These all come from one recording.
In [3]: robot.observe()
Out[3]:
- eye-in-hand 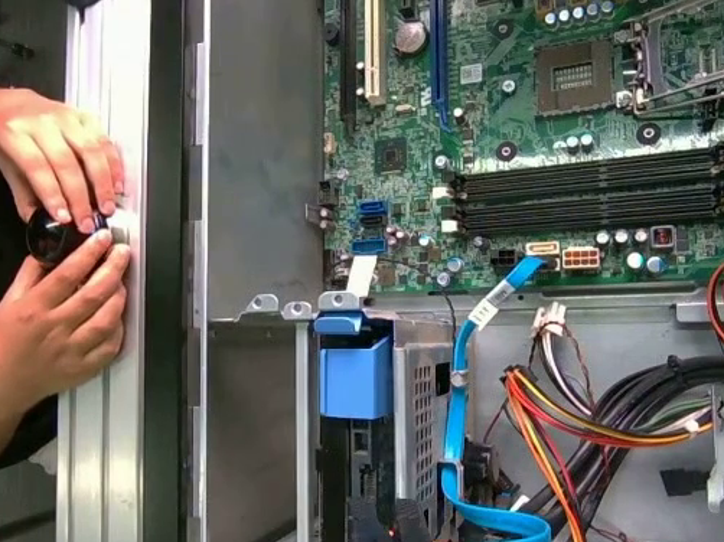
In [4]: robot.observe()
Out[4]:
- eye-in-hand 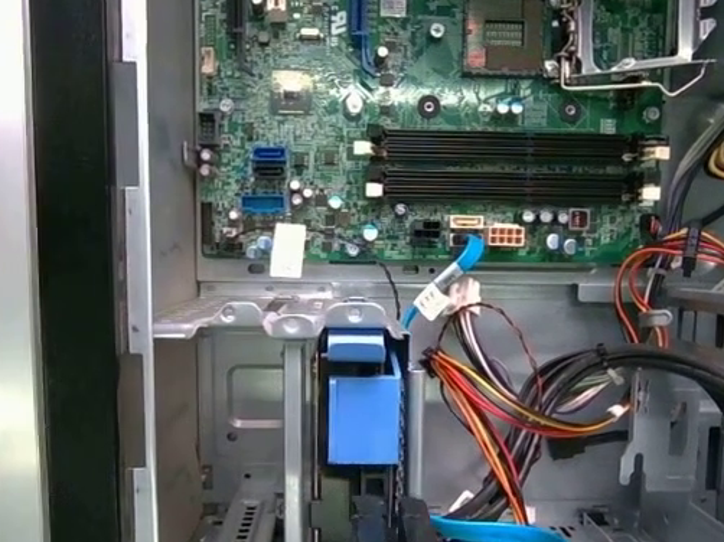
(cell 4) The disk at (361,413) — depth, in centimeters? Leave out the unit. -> 16.6
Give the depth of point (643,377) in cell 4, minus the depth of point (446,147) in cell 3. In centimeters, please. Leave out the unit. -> -8.5
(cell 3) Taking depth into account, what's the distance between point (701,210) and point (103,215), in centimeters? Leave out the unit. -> 41.8
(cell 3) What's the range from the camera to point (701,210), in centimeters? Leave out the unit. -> 29.8
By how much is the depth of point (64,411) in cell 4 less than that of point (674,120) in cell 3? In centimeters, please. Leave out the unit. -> 16.7
